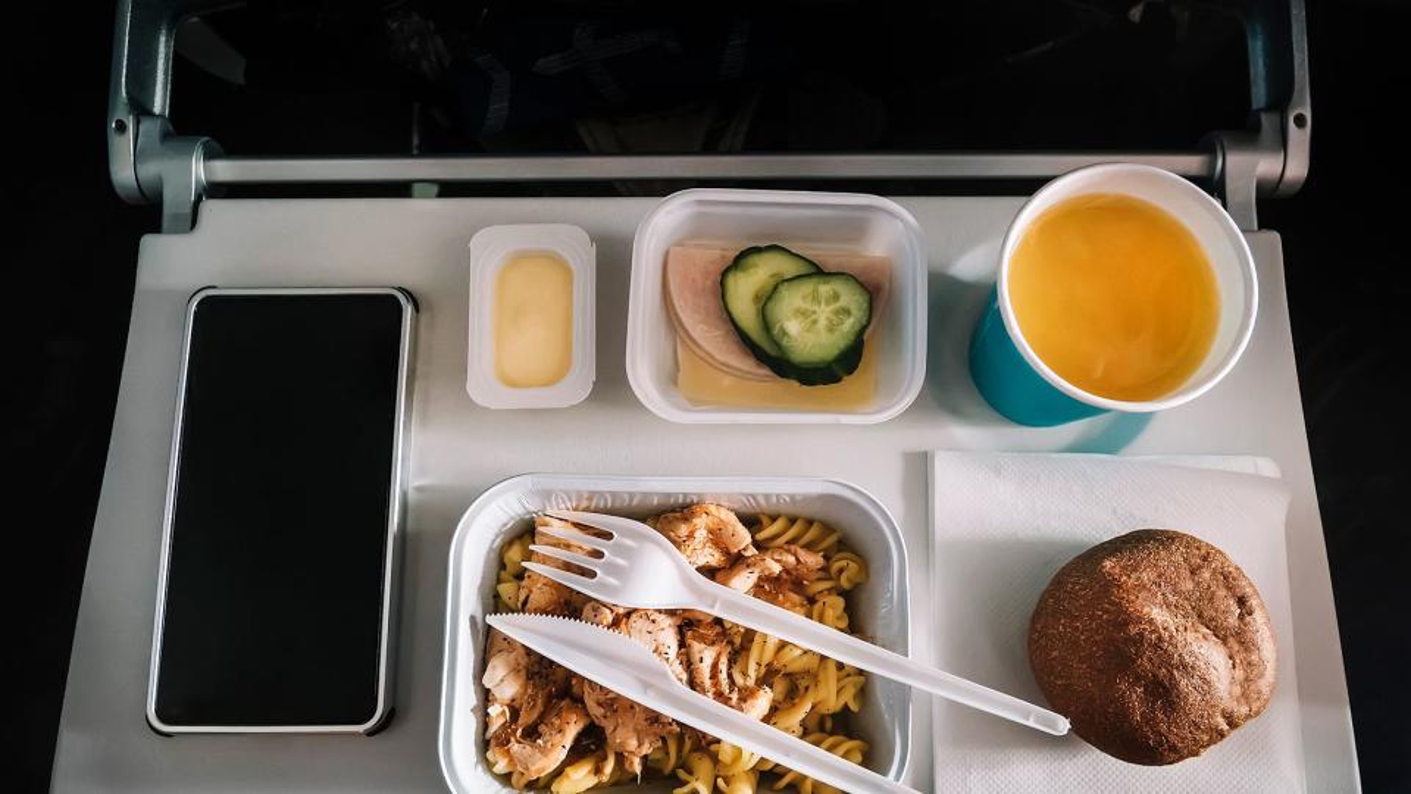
how big is the white plastic fork lengthwise
=> 17.5 cm
how big is the phone on tray lengthwise
=> 14.3 cm
I'm wondering whether the plastic food container seen at (787, 230) is less wide than 5 cm.
=> no
From the camera, how far is the plastic food container seen at (787, 230)?
=> 44.9 cm
Test: the teal plastic cup seen at (1050, 390) width greater than 19 cm?
=> no
Tell me how wide the brown seeded bread roll seen at (1153, 647) is.
=> 7.4 cm
